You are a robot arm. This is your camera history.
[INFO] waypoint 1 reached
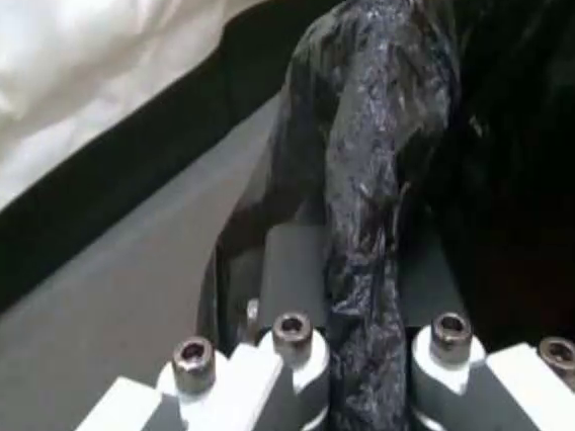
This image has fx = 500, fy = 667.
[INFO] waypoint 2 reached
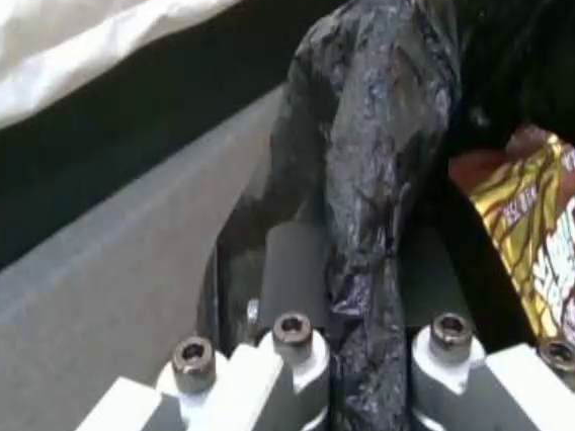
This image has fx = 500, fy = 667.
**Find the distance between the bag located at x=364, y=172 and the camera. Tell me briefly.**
Estimated at 4.0 inches.

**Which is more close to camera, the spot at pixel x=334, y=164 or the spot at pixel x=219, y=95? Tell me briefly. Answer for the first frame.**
The spot at pixel x=334, y=164, I think.

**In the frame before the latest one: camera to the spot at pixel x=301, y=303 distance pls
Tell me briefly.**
Somewhere near 4.0 inches.

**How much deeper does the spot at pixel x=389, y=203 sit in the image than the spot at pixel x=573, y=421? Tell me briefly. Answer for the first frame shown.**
1.2 inches behind.

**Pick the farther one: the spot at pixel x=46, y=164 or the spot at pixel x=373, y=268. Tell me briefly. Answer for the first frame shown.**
I'd go with the spot at pixel x=46, y=164.

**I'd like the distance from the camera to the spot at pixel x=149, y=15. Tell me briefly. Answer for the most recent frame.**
I'd estimate 18.0 inches.

